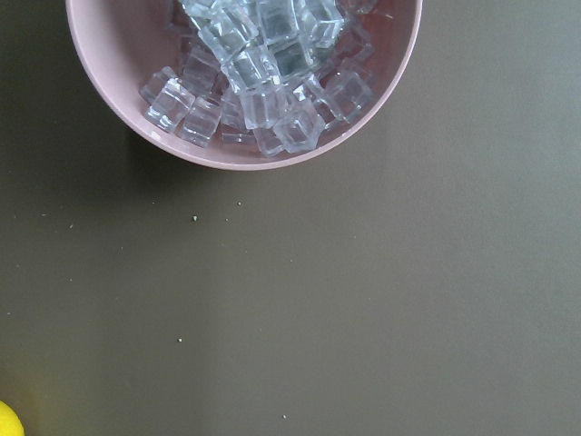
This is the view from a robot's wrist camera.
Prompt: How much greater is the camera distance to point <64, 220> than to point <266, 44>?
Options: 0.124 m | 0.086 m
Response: 0.086 m

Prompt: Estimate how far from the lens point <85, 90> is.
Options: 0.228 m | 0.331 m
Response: 0.331 m

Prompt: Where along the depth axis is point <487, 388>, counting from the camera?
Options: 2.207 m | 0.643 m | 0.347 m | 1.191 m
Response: 0.347 m

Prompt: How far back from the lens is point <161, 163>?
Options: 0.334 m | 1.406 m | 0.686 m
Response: 0.334 m

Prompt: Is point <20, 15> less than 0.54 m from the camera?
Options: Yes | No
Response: Yes

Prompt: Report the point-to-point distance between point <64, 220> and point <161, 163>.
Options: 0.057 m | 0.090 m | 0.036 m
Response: 0.090 m

